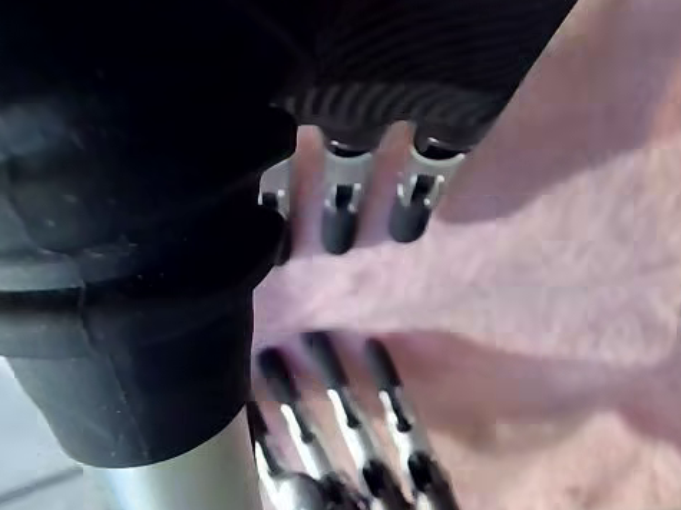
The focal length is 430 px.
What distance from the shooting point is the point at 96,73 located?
3.6cm

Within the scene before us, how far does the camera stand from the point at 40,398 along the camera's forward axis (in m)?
0.07

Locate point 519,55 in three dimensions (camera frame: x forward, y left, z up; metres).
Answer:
(0.078, -0.030, 0.033)

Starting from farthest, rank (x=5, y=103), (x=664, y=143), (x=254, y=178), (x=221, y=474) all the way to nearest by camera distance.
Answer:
(x=664, y=143)
(x=221, y=474)
(x=254, y=178)
(x=5, y=103)

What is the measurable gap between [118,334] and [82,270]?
0.036 feet

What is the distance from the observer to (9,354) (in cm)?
5.9

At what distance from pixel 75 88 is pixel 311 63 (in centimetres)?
3.4

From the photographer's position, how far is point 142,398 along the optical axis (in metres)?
0.07

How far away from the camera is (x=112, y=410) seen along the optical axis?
70mm

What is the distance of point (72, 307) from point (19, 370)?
0.075 feet

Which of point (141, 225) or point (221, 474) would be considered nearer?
point (141, 225)

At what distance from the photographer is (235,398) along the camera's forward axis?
0.09 meters

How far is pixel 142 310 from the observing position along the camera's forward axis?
5.8 centimetres

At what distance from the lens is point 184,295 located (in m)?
0.06

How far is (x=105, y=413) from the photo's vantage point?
0.07m

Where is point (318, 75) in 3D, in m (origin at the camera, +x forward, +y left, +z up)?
(0.070, 0.004, 0.028)

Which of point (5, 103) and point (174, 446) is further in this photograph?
point (174, 446)

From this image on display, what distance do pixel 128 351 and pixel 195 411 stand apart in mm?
22

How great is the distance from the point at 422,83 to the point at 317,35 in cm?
2.7

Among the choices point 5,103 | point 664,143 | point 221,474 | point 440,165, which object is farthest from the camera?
point 664,143

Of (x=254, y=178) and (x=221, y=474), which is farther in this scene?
(x=221, y=474)

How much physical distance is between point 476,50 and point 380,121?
0.02 metres

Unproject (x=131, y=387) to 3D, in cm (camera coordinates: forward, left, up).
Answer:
(6.8, 3.4, -2.2)
